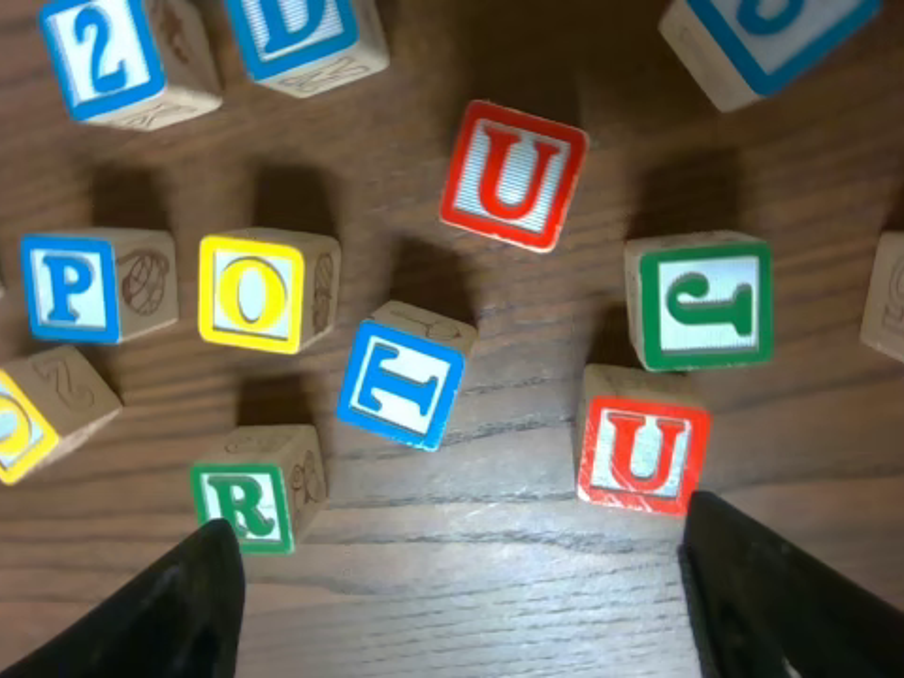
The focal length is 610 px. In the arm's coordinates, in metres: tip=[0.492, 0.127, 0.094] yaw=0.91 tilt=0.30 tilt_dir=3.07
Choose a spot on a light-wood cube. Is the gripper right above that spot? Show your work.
Light-wood cube: pixel (258, 486)
Spot straight below the gripper: (499, 391)
Error right in the picture ~ -0.067 m
Error up in the picture ~ -0.024 m
Picture right, in the arm's axes = (cos(yaw), sin(yaw)) = (cos(0.91), sin(0.91)) = (0.614, 0.790)
Picture up, in the arm's axes = (-sin(yaw), cos(yaw)) = (-0.790, 0.614)
Move = error right * picture right + error up * picture up = -0.067 * (0.614, 0.790) + (-0.024) * (-0.790, 0.614) = (-0.022, -0.068) m
Goal = tip + move = (0.492, 0.127) + (-0.022, -0.068) = (0.470, 0.059) m
Length of the move = sqrt((-0.022)**2 + (-0.068)**2) = 0.071 m
Lined up (within 0.02 m)? 0.071 >= 0.02, so no
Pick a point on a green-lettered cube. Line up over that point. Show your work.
Green-lettered cube: pixel (699, 274)
Spot straight below the gripper: (499, 391)
Error right in the picture ~ 0.049 m
Error up in the picture ~ 0.041 m
Picture right, in the arm's axes = (cos(yaw), sin(yaw)) = (cos(0.91), sin(0.91)) = (0.614, 0.790)
Picture up, in the arm's axes = (-sin(yaw), cos(yaw)) = (-0.790, 0.614)
Move = error right * picture right + error up * picture up = 0.049 * (0.614, 0.790) + 0.041 * (-0.790, 0.614) = (-0.002, 0.064) m
Goal = tip + move = (0.492, 0.127) + (-0.002, 0.064) = (0.490, 0.191) m
Length of the move = sqrt((-0.002)**2 + 0.064**2) = 0.064 m
Lined up before the move (within 0.02 m)? 0.064 >= 0.02, so no
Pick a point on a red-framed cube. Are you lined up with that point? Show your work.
Red-framed cube: pixel (518, 151)
Spot straight below the gripper: (499, 391)
Error right in the picture ~ 0.006 m
Error up in the picture ~ 0.069 m
Picture right, in the arm's axes = (cos(yaw), sin(yaw)) = (cos(0.91), sin(0.91)) = (0.614, 0.790)
Picture up, in the arm's axes = (-sin(yaw), cos(yaw)) = (-0.790, 0.614)
Move = error right * picture right + error up * picture up = 0.006 * (0.614, 0.790) + 0.069 * (-0.790, 0.614) = (-0.051, 0.047) m
Goal = tip + move = (0.492, 0.127) + (-0.051, 0.047) = (0.441, 0.174) m
Length of the move = sqrt((-0.051)**2 + 0.047**2) = 0.069 m
Lined up (within 0.02 m)? 0.069 >= 0.02, so no
